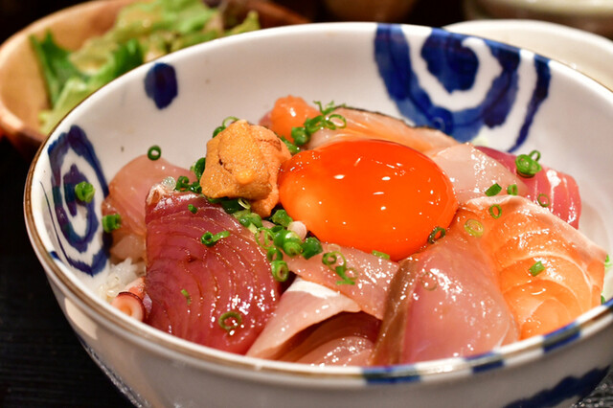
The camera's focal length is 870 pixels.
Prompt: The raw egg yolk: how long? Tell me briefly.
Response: Maybe 4.2cm.

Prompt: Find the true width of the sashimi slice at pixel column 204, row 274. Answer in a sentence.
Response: I'd estimate 4.1cm.

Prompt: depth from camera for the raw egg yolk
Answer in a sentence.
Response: The raw egg yolk sits about 19.9cm away.

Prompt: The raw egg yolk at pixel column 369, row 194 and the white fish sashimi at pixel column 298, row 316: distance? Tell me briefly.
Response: Straight line: 3.6cm.

